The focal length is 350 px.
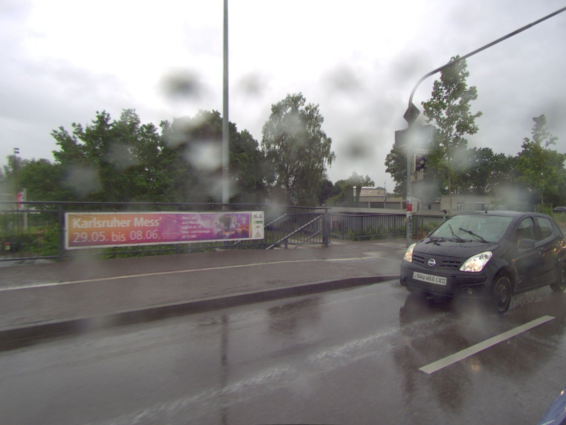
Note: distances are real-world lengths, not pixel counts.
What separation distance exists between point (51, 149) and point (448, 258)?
36861 mm

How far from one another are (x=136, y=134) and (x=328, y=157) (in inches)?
839

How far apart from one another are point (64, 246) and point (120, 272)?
201 cm

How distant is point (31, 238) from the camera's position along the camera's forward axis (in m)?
7.62

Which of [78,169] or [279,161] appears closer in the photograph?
[78,169]

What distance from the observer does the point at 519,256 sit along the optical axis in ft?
16.8

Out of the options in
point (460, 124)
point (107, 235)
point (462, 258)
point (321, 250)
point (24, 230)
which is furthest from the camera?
point (460, 124)

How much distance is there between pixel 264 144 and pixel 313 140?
21.9 ft

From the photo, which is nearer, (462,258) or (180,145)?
(462,258)

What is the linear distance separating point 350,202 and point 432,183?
835 inches

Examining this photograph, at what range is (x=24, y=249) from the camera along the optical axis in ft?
24.8

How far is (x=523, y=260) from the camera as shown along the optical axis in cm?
497

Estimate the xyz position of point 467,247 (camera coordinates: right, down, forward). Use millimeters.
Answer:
(2824, 508, 5240)

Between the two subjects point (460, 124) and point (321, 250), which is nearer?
point (321, 250)

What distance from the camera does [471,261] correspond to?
5135 mm

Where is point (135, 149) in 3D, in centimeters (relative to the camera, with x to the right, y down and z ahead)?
(-1483, -612, 3607)

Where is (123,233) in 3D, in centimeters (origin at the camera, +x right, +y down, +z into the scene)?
(-380, 49, 859)

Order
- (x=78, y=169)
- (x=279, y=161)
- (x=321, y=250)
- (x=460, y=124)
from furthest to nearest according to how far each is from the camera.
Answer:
(x=279, y=161)
(x=78, y=169)
(x=460, y=124)
(x=321, y=250)

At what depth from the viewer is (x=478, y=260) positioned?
5064 millimetres

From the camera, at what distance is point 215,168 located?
119 feet

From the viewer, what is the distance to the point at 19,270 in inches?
272

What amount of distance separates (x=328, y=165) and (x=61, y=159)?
1091 inches

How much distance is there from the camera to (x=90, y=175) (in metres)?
31.1
